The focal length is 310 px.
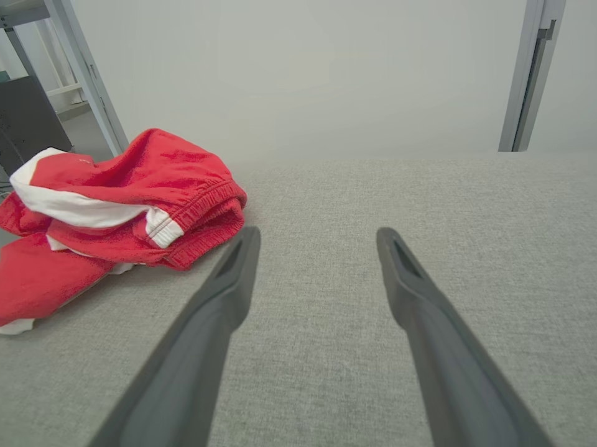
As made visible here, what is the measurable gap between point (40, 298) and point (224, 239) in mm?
141

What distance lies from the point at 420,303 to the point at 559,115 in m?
0.768

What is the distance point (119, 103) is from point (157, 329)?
83.0cm

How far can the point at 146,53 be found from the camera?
742 millimetres

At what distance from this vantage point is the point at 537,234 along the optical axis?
22.8 centimetres

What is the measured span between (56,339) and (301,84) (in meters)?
0.628

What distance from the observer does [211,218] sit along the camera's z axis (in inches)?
11.16

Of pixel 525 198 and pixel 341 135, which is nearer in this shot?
pixel 525 198

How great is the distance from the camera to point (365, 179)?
0.360 meters

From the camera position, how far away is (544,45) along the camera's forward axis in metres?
0.522

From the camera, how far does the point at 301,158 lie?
795 mm

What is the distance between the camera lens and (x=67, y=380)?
0.703 ft

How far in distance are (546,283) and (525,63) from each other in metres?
0.575

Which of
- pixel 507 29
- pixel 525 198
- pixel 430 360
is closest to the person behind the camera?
pixel 430 360

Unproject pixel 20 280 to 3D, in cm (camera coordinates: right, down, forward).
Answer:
(-21.4, 4.4, 24.8)

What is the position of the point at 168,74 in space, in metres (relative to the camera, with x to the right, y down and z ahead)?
(-0.316, -0.365, 0.759)

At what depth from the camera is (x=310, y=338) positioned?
7.85 inches

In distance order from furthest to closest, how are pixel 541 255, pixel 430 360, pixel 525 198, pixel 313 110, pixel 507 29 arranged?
pixel 313 110 > pixel 507 29 > pixel 525 198 > pixel 541 255 > pixel 430 360

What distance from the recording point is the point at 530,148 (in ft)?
2.075

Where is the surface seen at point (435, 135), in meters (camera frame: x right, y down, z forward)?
(0.314, -0.204, 0.666)

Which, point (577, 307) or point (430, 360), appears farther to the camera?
point (577, 307)

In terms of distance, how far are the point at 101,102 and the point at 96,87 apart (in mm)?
73

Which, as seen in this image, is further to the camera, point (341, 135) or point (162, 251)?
point (341, 135)
